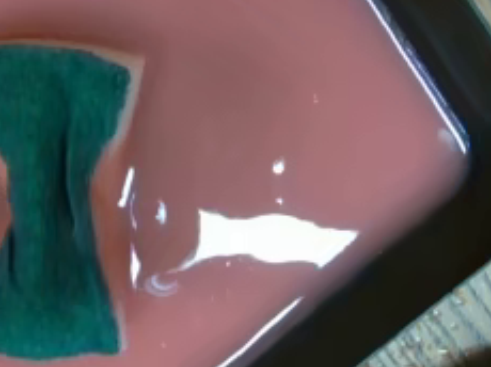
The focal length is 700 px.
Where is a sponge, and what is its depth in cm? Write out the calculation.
Location: (45, 92)
Edges: (42, 359), (45, 45)
Span in the image = √((45 - 42)² + (359 - 45)²) = 314 px
True span ≈ 8.9 cm
Distance = focal length × true span / span in the image = 700 × 8.9 / 314 = 19.8 cm
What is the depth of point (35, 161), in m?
0.19
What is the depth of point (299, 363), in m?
0.22
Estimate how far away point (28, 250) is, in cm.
19.5
